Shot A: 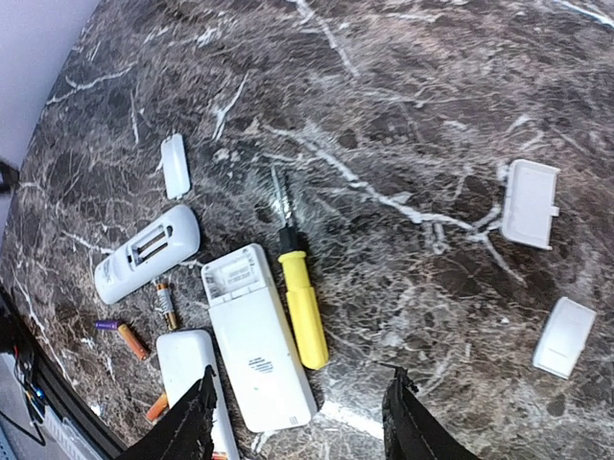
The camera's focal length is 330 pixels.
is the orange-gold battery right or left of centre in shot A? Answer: Left.
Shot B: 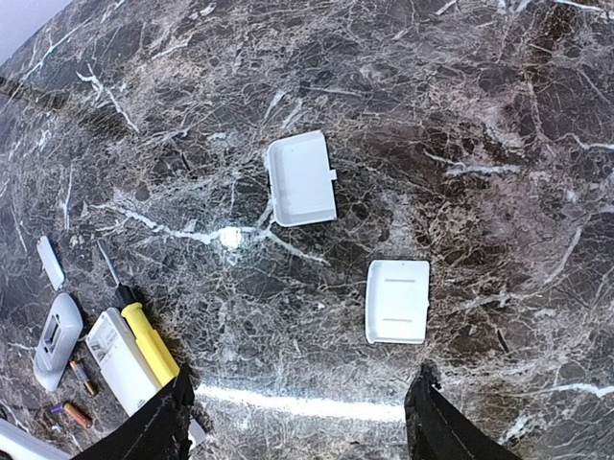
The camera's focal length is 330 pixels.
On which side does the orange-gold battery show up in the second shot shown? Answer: Left.
